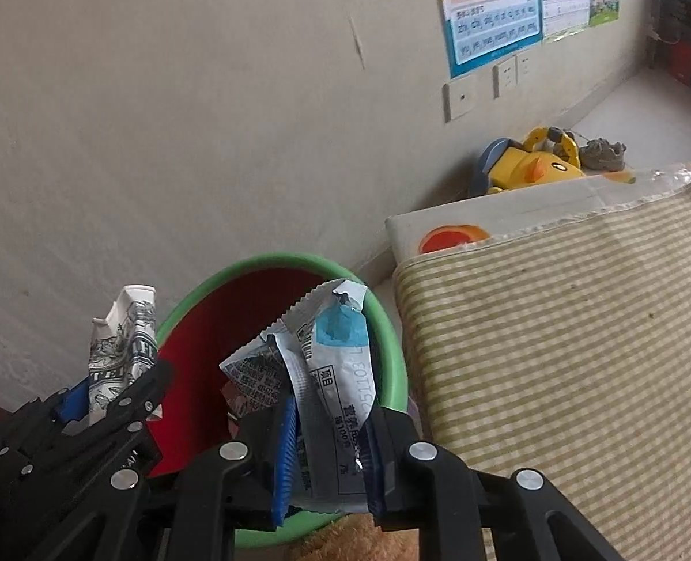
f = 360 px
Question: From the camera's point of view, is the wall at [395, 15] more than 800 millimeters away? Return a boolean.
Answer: False

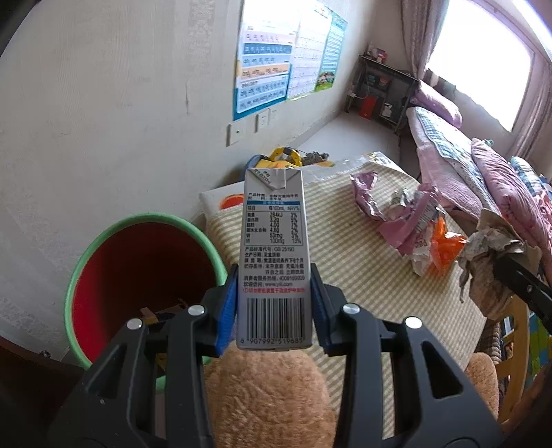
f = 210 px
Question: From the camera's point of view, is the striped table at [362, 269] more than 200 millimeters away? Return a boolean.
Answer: True

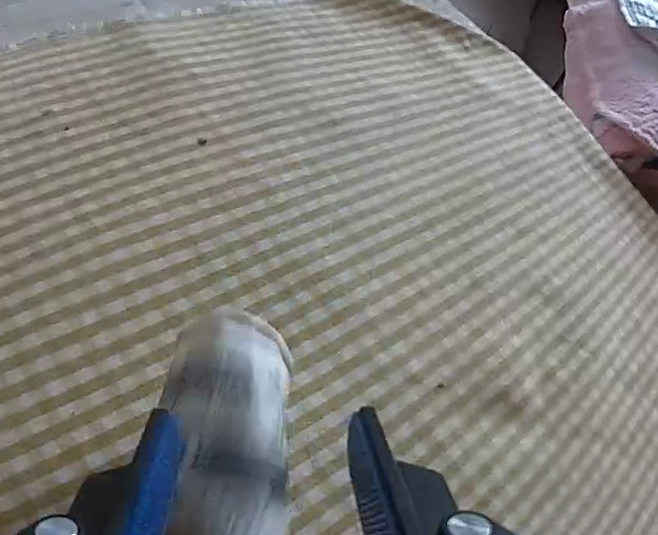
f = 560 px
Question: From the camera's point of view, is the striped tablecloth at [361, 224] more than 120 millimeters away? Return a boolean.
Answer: True

